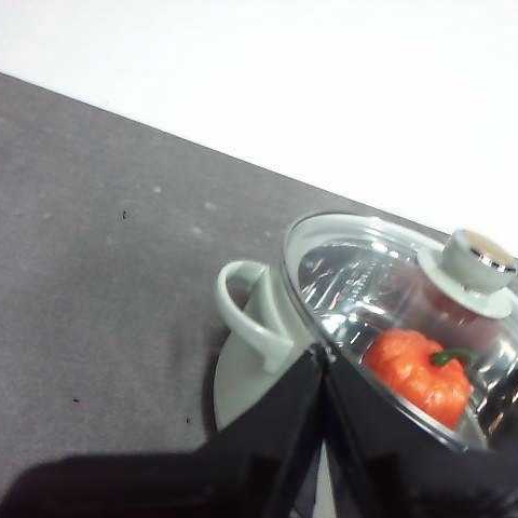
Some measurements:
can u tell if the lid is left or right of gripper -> right
